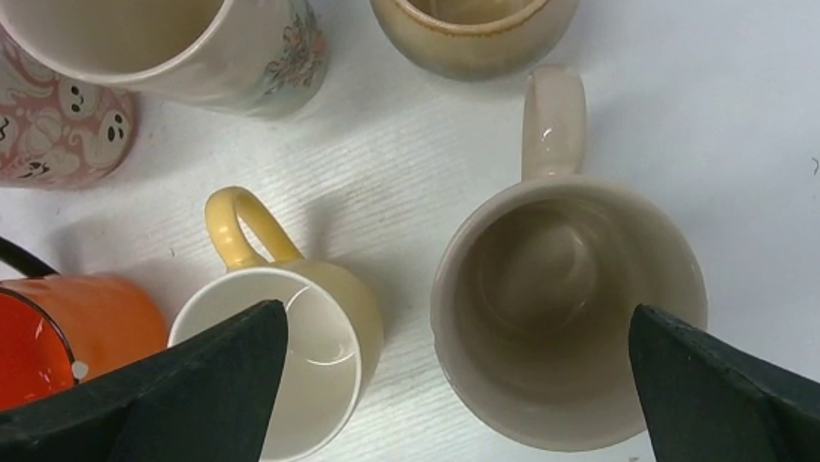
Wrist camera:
Q1. Is the upright cream mug @ x=568, y=314 less than 0.1 m from the gripper's fingertips?
A1. No

